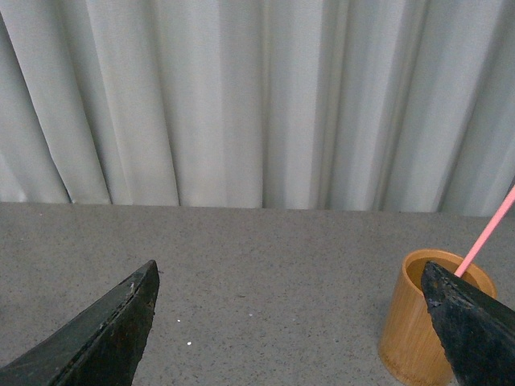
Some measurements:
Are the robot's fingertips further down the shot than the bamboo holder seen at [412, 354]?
No.

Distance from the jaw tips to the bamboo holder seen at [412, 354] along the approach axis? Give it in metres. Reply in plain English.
Looking down the gripper's axis, the fingertips are behind the bamboo holder seen at [412, 354] by 0.123 m.

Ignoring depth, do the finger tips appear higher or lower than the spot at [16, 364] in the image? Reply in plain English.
In the image, the finger tips appear higher than the spot at [16, 364].

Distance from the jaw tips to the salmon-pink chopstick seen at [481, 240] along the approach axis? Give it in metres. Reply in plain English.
Looking down the gripper's axis, the fingertips are behind the salmon-pink chopstick seen at [481, 240] by 0.166 m.

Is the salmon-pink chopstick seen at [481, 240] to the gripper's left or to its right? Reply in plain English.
Relative to the gripper, the salmon-pink chopstick seen at [481, 240] is on the right.

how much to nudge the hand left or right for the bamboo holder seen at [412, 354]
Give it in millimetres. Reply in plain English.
The lateral move that lines the hand up with the bamboo holder seen at [412, 354] is 148 mm to the right.

